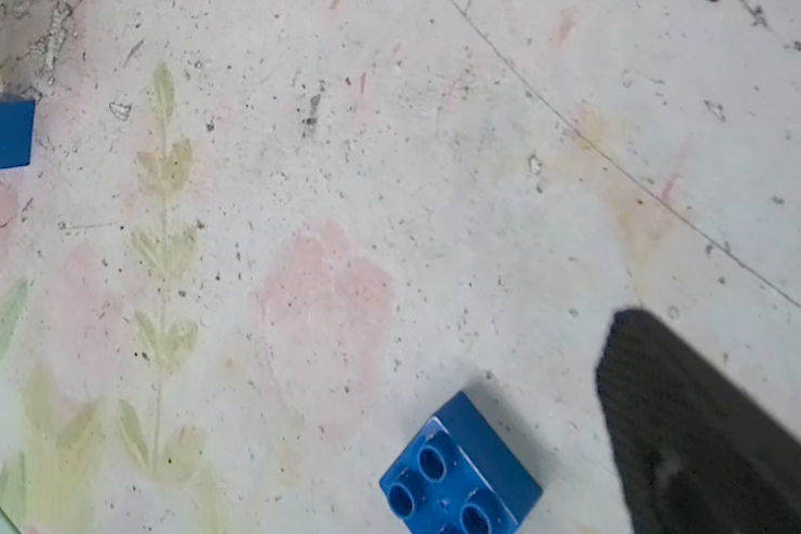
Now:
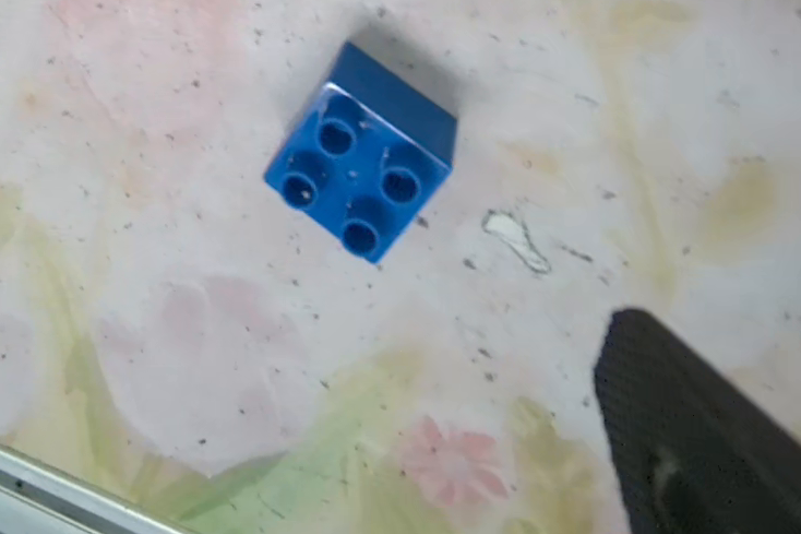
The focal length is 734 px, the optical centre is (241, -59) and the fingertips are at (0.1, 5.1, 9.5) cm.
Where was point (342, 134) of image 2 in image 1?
[436, 462]
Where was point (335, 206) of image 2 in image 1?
[429, 527]
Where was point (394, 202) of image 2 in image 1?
out of view
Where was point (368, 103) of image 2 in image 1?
[462, 444]
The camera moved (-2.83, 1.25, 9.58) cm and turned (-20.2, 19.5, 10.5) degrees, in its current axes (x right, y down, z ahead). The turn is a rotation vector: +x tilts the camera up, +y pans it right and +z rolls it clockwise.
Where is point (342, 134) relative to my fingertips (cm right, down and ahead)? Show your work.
Match in image 1: (436, 462)
Lens distortion: small
Without the rotation = (436, 462) rotated by (20.2, -19.5, -10.5) degrees = (224, 113)
Shift in x = 224 - 342 = -118 px
Pixels from centre = 224 - 241 = -17 px
Depth = (focal length · move right - pixels from centre · move ahead) / shift = (734 · (-2.83) - (-17) · 9.58) / (-118) = (-2077.22 - (-162.86)) / (-118) = -1914.36 / (-118) = 16.2 cm
Right of the camera ≈ 2.2 cm
Down from the camera ≈ 4.0 cm
Offset = (right, down, depth) - fingertips = (2.2, 4.0, 16.2) - (0.1, 5.1, 9.5) = (2.1, -1.1, 6.7) cm
Would closing now pinch that exact spot? no
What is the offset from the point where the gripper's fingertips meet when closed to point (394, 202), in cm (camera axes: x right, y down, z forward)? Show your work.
Match in image 1: out of view, so can't triangulate
Depth by eye ≈ 15.6 cm
Right of the camera ≈ 3.3 cm
Down from the camera ≈ 5.2 cm
Offset = (right, down, depth) - fingertips = (3.3, 5.2, 15.6) - (0.1, 5.1, 9.5) = (3.2, 0.1, 6.1) cm
Would closing now pinch that exact spot? no
